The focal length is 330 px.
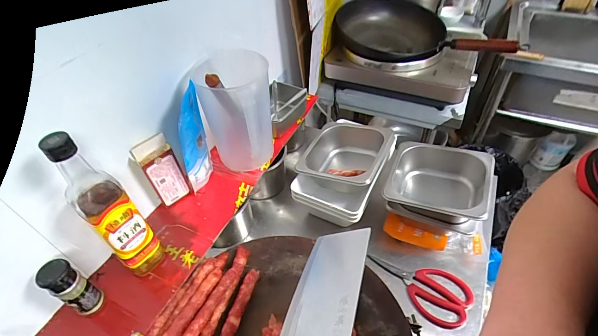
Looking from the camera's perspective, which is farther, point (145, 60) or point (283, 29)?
point (283, 29)

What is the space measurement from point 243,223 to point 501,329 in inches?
21.75

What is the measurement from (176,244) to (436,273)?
0.478 meters

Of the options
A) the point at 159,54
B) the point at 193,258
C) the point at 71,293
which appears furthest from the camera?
the point at 159,54

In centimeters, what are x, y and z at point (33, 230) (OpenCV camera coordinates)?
(-35.8, 8.4, 44.5)

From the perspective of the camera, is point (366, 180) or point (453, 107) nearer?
point (366, 180)

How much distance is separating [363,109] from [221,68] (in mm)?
575

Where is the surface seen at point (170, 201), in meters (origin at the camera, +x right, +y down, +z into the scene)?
(-0.244, 0.064, 0.628)

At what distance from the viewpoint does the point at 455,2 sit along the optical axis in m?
1.409

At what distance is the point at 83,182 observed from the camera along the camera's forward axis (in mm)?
425

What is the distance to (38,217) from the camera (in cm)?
44.6

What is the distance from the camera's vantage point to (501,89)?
129.0 cm

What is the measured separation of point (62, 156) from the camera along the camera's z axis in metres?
0.370

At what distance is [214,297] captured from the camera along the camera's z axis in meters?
0.491

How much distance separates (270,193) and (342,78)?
0.487 m

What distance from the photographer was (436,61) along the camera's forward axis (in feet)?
3.196

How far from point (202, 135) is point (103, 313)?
34.4cm

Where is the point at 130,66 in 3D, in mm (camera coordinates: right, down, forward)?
(-382, -229, 750)

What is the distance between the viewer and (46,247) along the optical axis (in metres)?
0.466

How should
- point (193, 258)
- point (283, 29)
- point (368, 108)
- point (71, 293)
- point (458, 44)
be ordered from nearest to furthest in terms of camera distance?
point (71, 293), point (193, 258), point (283, 29), point (458, 44), point (368, 108)

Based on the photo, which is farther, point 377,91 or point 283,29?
point 377,91

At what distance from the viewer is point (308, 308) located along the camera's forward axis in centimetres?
34.3

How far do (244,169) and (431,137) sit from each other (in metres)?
0.718
